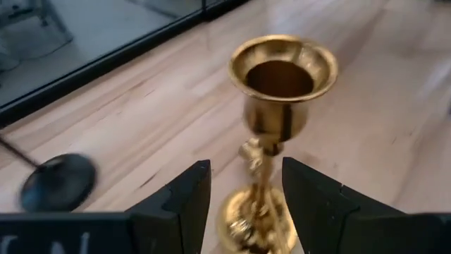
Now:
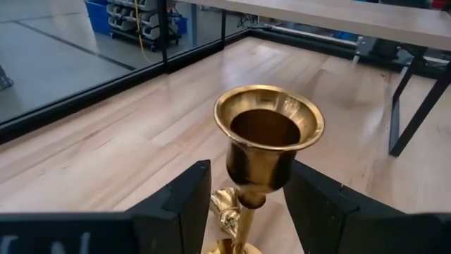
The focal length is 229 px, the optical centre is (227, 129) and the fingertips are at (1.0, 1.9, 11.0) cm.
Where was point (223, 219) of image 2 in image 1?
[253, 165]
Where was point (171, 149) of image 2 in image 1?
[208, 100]
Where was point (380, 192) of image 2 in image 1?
[427, 153]
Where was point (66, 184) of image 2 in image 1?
[121, 127]
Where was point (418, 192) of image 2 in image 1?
out of view
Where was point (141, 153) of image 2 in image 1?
[182, 102]
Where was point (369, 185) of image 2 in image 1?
[416, 144]
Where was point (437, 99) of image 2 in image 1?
out of view
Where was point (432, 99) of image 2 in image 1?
out of view
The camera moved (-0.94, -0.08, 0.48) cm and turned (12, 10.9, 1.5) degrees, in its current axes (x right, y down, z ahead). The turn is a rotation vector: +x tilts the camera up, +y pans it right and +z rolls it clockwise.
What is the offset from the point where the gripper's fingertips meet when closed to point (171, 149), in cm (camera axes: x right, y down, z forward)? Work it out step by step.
Match in image 1: (208, 100)
Lens distortion: small
Corrected for the turn = (208, 100) rotated by (-12, -10.9, -1.5) degrees = (163, 149)
Parallax in x = 163 − 171 = -8 px, too small to triangulate
Depth by eye ≈ 28.3 cm
Right of the camera = (x − centre x) × depth ÷ focal length = (171 − 227) × 28.3 ÷ 229 = -6.9 cm
Down from the camera = (y − centre y) × depth ÷ focal length = (149 − 129) × 28.3 ÷ 229 = 2.5 cm
From the fingertips = (right, down, depth) − fingertips = (-6.9, 2.5, 28.3) − (1.0, 1.9, 11.0) = (-7.9, 0.6, 17.3) cm
If I closed now, would that point be between the fingertips? no
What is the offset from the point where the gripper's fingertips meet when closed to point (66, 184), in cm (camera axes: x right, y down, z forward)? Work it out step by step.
Match in image 1: (121, 127)
Lens distortion: small
Corrected for the turn = (121, 127) rotated by (-12, -10.9, -1.5) degrees = (59, 182)
Parallax in x = 59 − 66 = -7 px, too small to triangulate
Depth by eye ≈ 23.3 cm
Right of the camera ≈ -16.6 cm
Down from the camera ≈ 5.7 cm
From the fingertips = (right, down, depth) − fingertips = (-16.6, 5.7, 23.3) − (1.0, 1.9, 11.0) = (-17.6, 3.8, 12.3) cm
If I closed now, would that point be between the fingertips? no
